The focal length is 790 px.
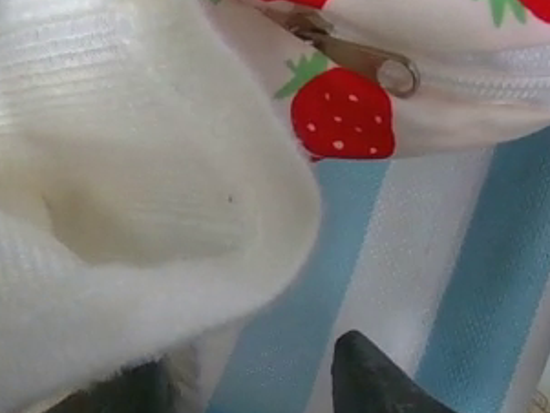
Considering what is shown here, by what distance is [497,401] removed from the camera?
0.14 m

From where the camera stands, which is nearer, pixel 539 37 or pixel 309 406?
pixel 539 37

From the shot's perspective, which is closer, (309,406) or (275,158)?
(275,158)

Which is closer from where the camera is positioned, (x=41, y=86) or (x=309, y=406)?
(x=41, y=86)

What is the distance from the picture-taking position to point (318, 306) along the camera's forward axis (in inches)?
6.50

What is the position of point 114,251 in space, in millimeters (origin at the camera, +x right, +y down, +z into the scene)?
(-20, 6, 100)

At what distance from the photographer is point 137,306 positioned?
0.275 feet

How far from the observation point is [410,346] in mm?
157

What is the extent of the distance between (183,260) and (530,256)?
0.261ft

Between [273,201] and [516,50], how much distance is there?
3.9 cm

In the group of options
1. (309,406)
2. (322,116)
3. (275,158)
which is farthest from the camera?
(309,406)

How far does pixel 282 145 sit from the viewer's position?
0.09 metres

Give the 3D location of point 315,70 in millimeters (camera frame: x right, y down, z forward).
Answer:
(6, -19, 113)

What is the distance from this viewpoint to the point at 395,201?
16.2cm

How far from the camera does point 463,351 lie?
0.15 meters

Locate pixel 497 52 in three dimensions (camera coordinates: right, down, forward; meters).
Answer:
(0.028, -0.020, 0.103)

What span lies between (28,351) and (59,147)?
0.081 ft

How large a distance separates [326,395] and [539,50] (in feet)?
0.29

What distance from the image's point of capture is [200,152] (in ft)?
0.29

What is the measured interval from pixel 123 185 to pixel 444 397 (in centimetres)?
8.5

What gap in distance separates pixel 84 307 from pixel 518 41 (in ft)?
0.21

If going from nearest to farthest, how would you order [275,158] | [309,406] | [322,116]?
[275,158], [322,116], [309,406]

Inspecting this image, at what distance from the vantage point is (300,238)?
89 millimetres
